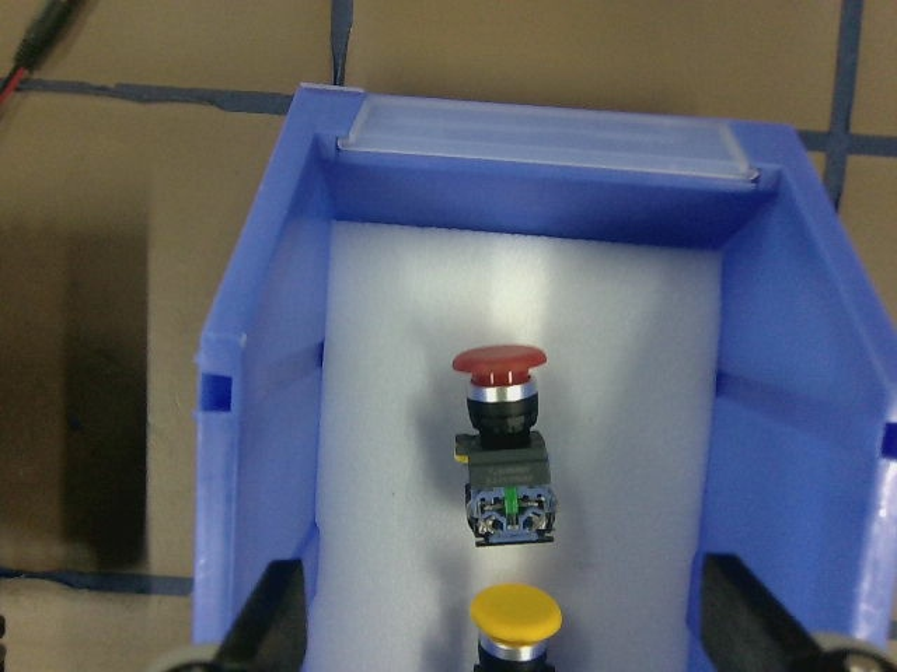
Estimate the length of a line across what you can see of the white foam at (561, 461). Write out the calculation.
Physical size ≈ 16.9 cm
Edges: (321, 446), (702, 471)
Size in pixels = sqrt((702 - 321)^2 + (471 - 446)^2) = 382 px
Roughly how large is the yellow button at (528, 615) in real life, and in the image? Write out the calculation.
Physical size ≈ 3.7 cm
Edges: (471, 615), (561, 615)
Size in pixels = 561 - 471 = 90 px
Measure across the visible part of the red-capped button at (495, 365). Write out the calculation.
Physical size ≈ 3.6 cm
Edges: (453, 365), (540, 365)
Size in pixels = 540 - 453 = 87 px
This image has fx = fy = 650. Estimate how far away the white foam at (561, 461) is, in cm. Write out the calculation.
Depth = focal length * physical size / size in pixels = 650 * 16.9 / 382 = 28.8 cm
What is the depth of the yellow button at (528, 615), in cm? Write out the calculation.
Depth = focal length * physical size / size in pixels = 650 * 3.7 / 90 = 26.7 cm
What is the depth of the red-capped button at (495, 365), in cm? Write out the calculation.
Depth = focal length * physical size / size in pixels = 650 * 3.6 / 87 = 26.9 cm
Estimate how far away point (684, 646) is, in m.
0.30
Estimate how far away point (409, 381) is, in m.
0.29
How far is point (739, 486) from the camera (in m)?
0.26
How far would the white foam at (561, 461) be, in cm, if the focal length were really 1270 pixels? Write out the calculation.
Depth = focal length * physical size / size in pixels = 1270 * 16.9 / 382 = 56.2 cm
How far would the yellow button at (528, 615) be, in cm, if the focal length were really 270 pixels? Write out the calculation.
Depth = focal length * physical size / size in pixels = 270 * 3.7 / 90 = 11.1 cm
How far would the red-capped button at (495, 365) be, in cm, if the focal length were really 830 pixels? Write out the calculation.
Depth = focal length * physical size / size in pixels = 830 * 3.6 / 87 = 34.3 cm
